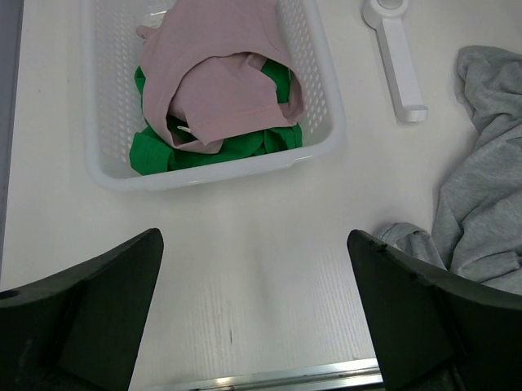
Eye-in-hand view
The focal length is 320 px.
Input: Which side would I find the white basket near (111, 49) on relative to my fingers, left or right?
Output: My answer: left.
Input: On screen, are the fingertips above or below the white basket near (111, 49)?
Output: The fingertips appear below the white basket near (111, 49) in the picture.
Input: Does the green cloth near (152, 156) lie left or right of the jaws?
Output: I'd say left.
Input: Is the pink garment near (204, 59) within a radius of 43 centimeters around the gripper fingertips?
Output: Yep.
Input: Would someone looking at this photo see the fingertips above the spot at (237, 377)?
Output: Yep.
